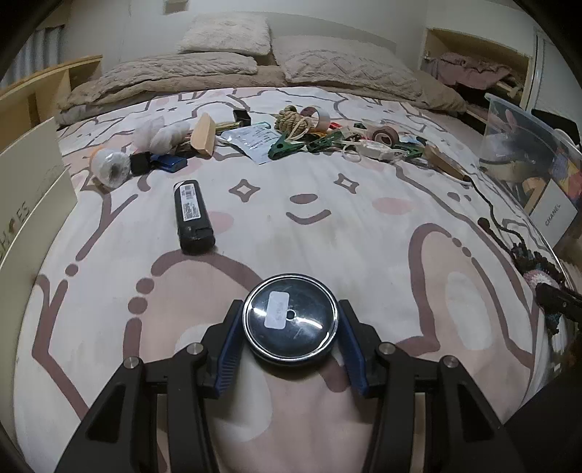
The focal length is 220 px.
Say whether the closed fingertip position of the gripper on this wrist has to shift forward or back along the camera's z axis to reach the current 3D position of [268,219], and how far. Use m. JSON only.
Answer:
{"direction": "forward", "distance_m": 0.033}

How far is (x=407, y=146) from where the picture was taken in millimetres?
285

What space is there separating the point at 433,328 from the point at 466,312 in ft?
0.12

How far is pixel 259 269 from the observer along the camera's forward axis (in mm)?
132

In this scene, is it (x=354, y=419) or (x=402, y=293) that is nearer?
(x=354, y=419)

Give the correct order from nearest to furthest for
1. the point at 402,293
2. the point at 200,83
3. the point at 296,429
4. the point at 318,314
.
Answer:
the point at 296,429 < the point at 318,314 < the point at 402,293 < the point at 200,83

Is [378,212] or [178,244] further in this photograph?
[378,212]

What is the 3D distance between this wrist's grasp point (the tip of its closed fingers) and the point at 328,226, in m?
0.07

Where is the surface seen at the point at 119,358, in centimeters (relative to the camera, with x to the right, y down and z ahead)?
(-8.9, 5.7, 8.1)

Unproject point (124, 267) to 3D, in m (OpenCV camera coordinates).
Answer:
(-0.112, 0.012, 0.122)

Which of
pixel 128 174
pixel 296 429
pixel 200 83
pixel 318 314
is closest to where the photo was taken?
pixel 296 429

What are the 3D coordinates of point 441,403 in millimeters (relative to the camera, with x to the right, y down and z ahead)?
(51, 51, 47)

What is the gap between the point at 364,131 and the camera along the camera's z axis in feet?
1.11

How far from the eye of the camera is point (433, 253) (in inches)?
5.92

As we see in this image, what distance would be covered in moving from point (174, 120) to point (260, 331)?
447 millimetres

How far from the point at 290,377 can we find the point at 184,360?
0.158ft

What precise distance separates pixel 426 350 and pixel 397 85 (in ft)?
3.44

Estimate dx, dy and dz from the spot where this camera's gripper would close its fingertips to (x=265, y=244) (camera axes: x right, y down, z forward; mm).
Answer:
(-15, -38, 16)

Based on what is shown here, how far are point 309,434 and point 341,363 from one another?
0.125 feet

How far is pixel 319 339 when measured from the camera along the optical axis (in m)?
0.10

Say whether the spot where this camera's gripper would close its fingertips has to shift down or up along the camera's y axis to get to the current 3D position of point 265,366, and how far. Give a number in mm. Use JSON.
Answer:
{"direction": "down", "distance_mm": 20}

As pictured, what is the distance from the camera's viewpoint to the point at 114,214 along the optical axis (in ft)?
0.52

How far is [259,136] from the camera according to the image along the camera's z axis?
253 millimetres

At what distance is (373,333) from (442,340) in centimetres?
5.8

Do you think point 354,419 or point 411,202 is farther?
point 411,202

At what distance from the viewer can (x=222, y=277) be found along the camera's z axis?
12.6cm

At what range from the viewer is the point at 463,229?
0.581 ft
